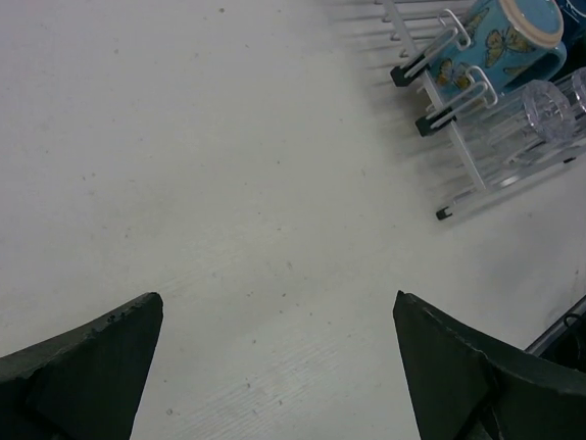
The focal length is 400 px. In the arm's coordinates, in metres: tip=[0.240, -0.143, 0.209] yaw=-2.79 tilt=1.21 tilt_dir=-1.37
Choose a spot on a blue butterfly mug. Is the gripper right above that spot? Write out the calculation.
Blue butterfly mug: at (517, 46)
Going straight down, the gripper lands at: (189, 353)
Offset right in the image ≈ 0.248 m
Offset up in the image ≈ 0.269 m
Image right, in the arm's axes = (cos(yaw), sin(yaw)) = (cos(-2.79), sin(-2.79)) = (-0.939, -0.344)
Image up, in the arm's axes = (-sin(yaw), cos(yaw)) = (0.344, -0.939)
Move = offset right × image right + offset up × image up = 0.248 × (-0.939, -0.344) + 0.269 × (0.344, -0.939) = (-0.140, -0.338) m
New position = tip + move = (0.240, -0.143) + (-0.140, -0.338) = (0.100, -0.481) m
Distance to move = √((-0.140)² + (-0.338)²) = 0.366 m
Lined up (within 0.02 m)? 0.366 ≥ 0.02, so no
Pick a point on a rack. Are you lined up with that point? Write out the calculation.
Rack: at (491, 184)
Going straight down, the gripper lands at: (189, 353)
Offset right in the image ≈ 0.279 m
Offset up in the image ≈ 0.170 m
Image right, in the arm's axes = (cos(yaw), sin(yaw)) = (cos(-2.79), sin(-2.79)) = (-0.939, -0.344)
Image up, in the arm's axes = (-sin(yaw), cos(yaw)) = (0.344, -0.939)
Move = offset right × image right + offset up × image up = 0.279 × (-0.939, -0.344) + 0.170 × (0.344, -0.939) = (-0.204, -0.256) m
New position = tip + move = (0.240, -0.143) + (-0.204, -0.256) = (0.036, -0.399) m
Distance to move = √((-0.204)² + (-0.256)²) = 0.327 m
Lined up (within 0.02 m)? 0.327 ≥ 0.02, so no
